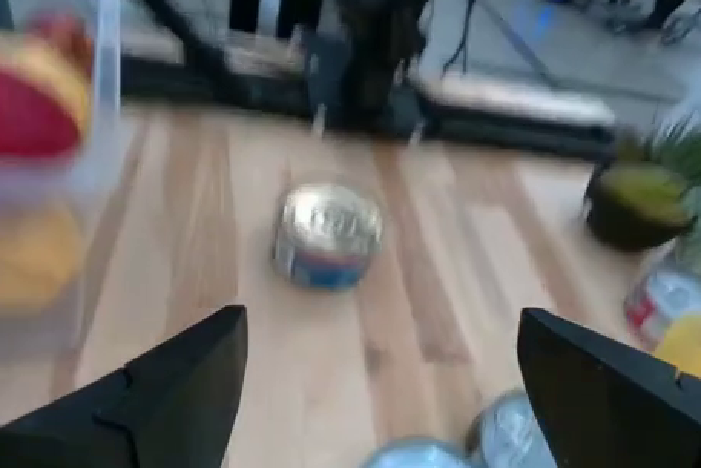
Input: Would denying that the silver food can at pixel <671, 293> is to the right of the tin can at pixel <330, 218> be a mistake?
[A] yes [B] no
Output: A
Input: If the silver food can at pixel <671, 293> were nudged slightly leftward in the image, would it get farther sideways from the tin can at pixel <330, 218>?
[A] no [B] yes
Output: A
